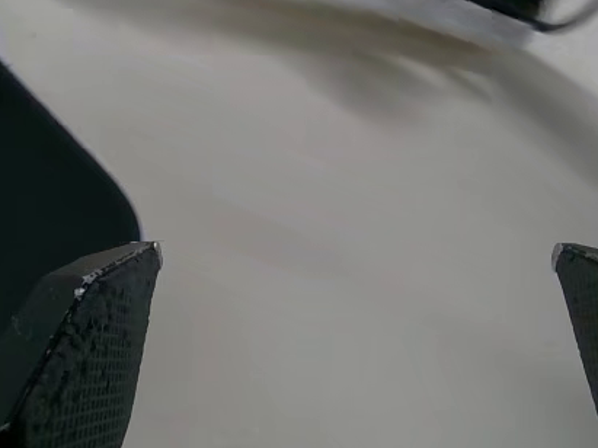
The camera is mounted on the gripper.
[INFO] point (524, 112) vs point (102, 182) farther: point (524, 112)
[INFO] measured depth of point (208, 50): 26cm
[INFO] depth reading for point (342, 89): 28cm
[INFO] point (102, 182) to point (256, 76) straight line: 12cm
